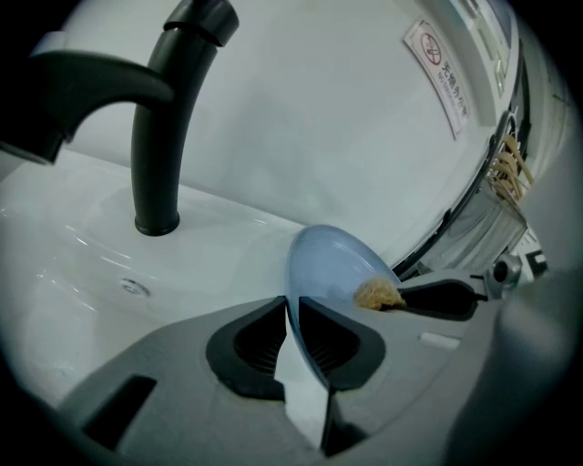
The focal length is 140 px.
[request] what depth is the spot at (394, 127) at
1. 23.2cm
2. 11.4cm
3. 16.3cm
4. 33.2cm
[reply] 3
[request] Determine whether the spot at (342, 151) is positioned farther from the camera than the spot at (370, 253).
1. No
2. Yes
[reply] 1
[request] How far from the camera would you say the spot at (214, 140) is?
1. 31.2cm
2. 14.3cm
[reply] 2
[request] Of the spot at (261, 203) and the spot at (404, 202), which sits deeper in the scene?
1. the spot at (404, 202)
2. the spot at (261, 203)
[reply] 1
[request] What's the depth of the spot at (362, 297) in this frame?
1. 12.4cm
2. 6.5cm
3. 3.4cm
[reply] 1
[request] Roughly how far is the spot at (214, 140) from the spot at (394, 127) in the actual scene?
1. 27.4cm
2. 44.5cm
3. 72.5cm
[reply] 1
